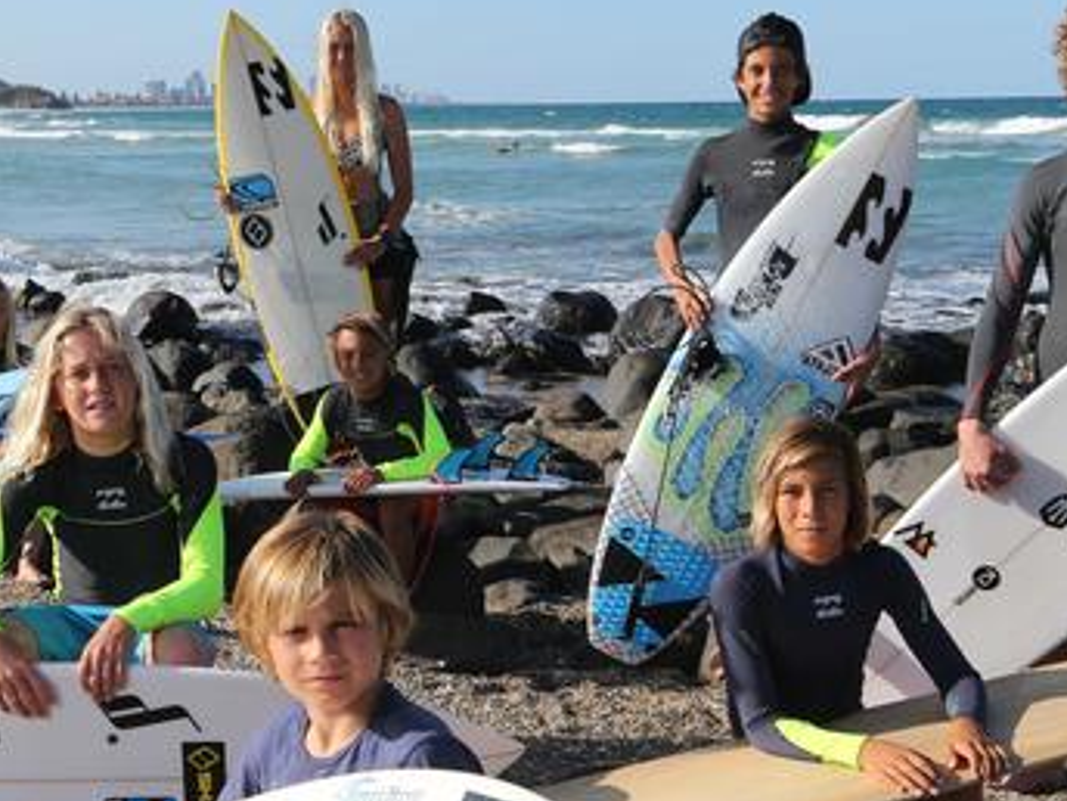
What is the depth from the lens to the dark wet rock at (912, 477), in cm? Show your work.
Edges: (869, 484), (956, 460)
Actual size parallel to the image plane ≈ 37.3 cm
Size in pixels = √((956 − 869)² + (484 − 460)²) = 90 px
Focal length ≈ 1670 px
Depth = focal length × actual size ÷ size in pixels = 1670 × 37.3 ÷ 90 = 692.1 cm
